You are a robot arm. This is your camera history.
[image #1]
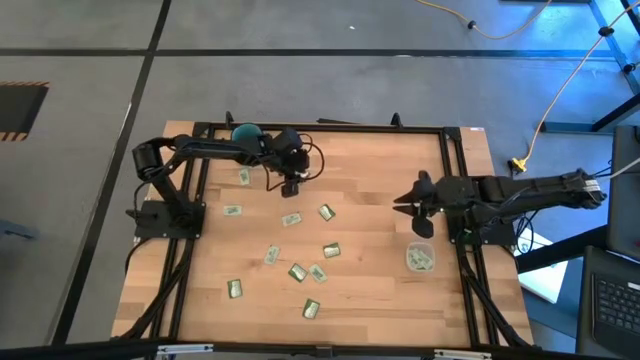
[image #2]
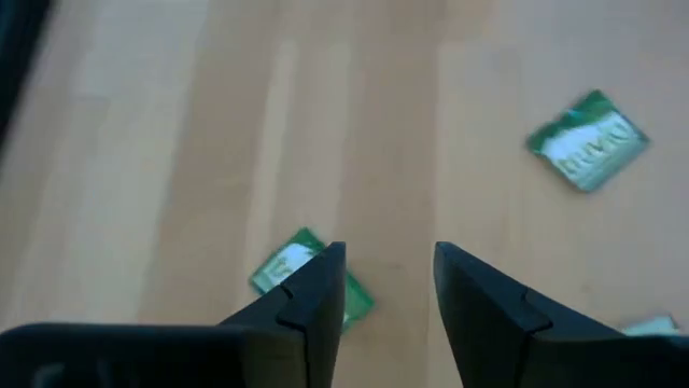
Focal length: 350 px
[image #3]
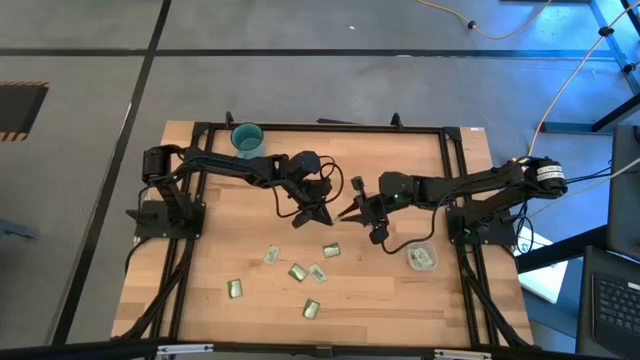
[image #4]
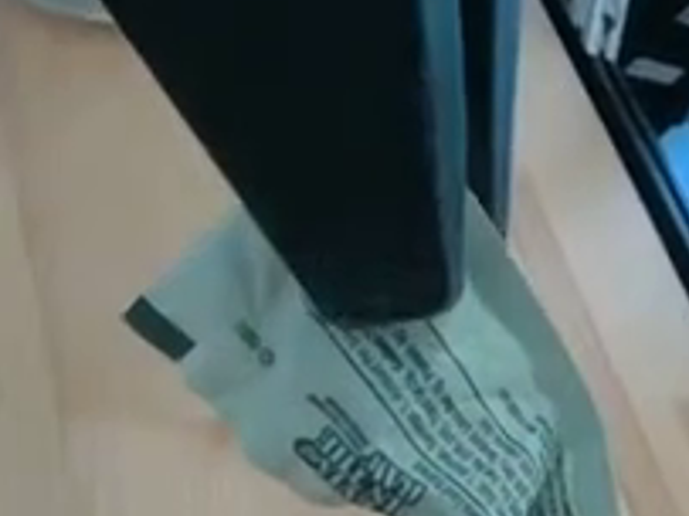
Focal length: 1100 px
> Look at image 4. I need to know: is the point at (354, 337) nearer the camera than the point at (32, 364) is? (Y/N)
Y
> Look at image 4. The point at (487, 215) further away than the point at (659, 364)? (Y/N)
N
